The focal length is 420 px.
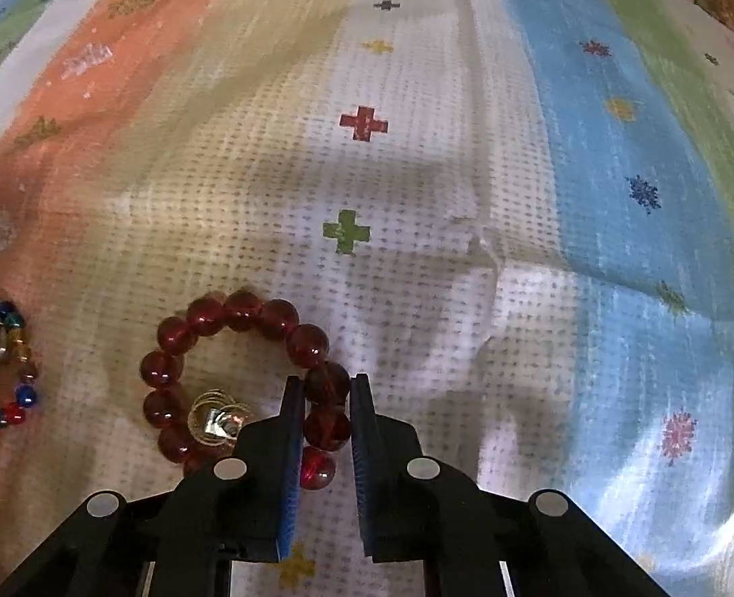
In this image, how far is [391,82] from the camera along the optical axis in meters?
0.179

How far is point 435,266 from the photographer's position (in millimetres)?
142

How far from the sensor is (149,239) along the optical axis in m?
0.146

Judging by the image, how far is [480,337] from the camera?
13.4 cm

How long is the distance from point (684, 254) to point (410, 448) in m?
0.169

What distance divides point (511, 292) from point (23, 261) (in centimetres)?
20.9

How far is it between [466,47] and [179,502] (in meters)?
0.238

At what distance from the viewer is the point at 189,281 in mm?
141

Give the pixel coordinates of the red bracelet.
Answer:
[227, 317]

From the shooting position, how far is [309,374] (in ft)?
0.406

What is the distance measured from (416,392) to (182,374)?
0.257 ft

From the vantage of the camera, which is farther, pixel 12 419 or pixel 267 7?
pixel 267 7

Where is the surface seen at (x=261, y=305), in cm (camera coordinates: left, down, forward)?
(3.5, 0.2, 13.3)

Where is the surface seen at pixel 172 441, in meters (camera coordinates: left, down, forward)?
(0.061, 0.046, 0.117)

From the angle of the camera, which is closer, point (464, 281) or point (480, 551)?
point (480, 551)

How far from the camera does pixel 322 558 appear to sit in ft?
0.359

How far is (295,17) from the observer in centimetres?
20.3

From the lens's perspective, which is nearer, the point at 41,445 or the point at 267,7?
the point at 41,445
